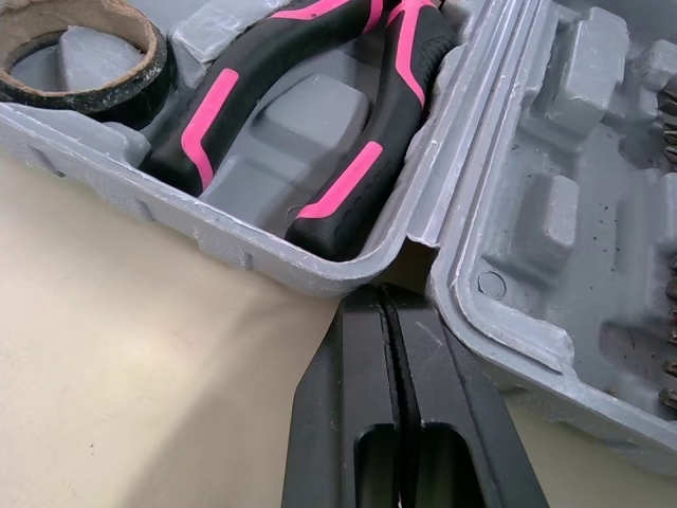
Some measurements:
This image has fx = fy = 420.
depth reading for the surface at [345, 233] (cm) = 9
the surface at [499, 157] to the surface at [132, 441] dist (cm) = 10
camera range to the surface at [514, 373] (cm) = 8
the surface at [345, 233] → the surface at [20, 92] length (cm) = 8
